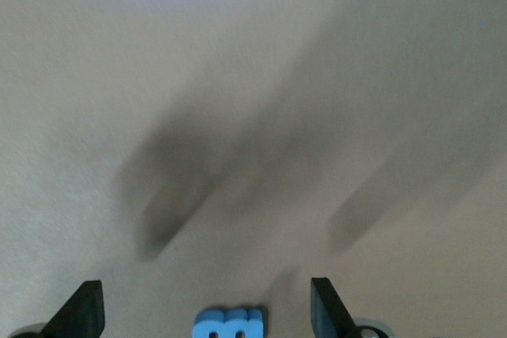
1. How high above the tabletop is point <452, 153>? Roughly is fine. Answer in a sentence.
Its height is 0 mm.
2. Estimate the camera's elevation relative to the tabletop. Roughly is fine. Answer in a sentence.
The camera is at 155 mm.
